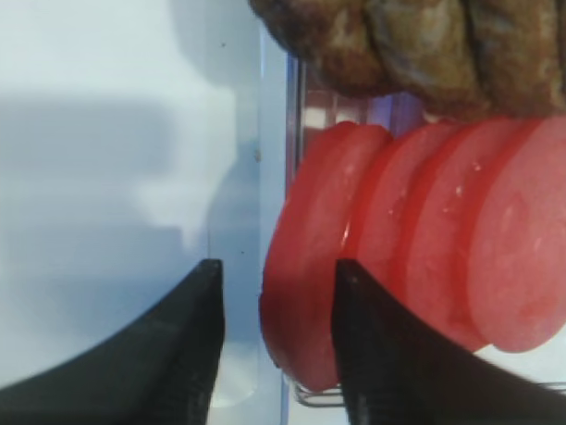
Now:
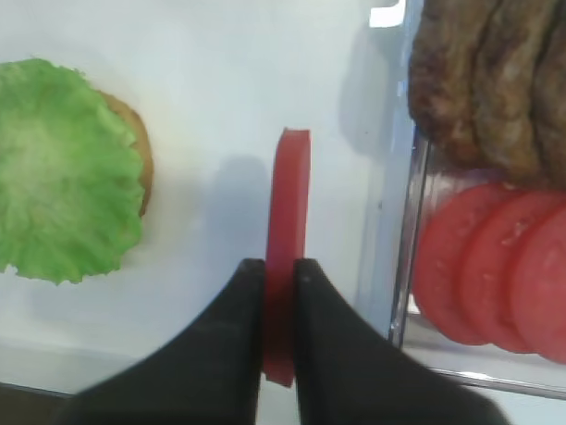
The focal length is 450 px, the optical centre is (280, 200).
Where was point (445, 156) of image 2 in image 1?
[323, 79]
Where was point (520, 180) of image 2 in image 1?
[446, 107]
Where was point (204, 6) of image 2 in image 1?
out of view
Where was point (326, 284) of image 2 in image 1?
on the gripper
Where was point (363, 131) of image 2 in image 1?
[216, 47]
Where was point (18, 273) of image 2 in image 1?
out of view
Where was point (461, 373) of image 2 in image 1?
hidden
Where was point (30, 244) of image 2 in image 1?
out of view
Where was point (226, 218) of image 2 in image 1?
[28, 199]
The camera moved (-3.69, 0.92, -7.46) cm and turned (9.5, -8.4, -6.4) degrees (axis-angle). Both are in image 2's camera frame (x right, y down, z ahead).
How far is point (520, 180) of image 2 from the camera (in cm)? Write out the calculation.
In image 1: (446, 107)
Lens distortion: small
Corrected for the turn = (446, 107) rotated by (-9.5, 8.4, 6.4) degrees = (528, 203)
Shift in y = 203 - 180 = 23 px
Pixels from centre = 203 - 200 = 3 px
Depth = (focal length * move down - pixels from centre * move ahead) / shift = (450 * 0.92 - 3 * (-7.46)) / 23 = (414 - (-22.38)) / 23 = 436.38 / 23 = 19.0 cm
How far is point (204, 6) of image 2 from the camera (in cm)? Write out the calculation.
In image 1: out of view, so can't triangulate
Depth ≈ 22.8 cm
